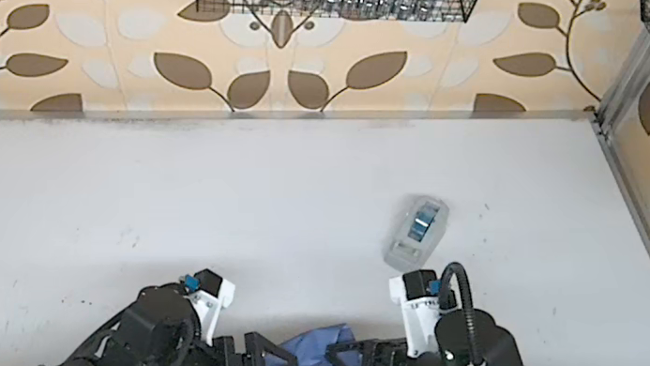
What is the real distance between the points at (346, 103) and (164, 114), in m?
0.326
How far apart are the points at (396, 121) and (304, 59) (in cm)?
20.2
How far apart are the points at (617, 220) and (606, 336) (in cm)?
22.4
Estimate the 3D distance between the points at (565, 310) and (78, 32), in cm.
85.7
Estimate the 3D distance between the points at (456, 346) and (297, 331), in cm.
23.2
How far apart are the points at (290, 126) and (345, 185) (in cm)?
16.5
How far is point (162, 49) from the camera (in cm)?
116.5
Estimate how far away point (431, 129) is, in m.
1.221
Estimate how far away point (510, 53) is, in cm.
115.0
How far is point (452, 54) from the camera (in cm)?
116.5
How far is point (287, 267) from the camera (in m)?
1.042
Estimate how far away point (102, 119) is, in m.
1.225
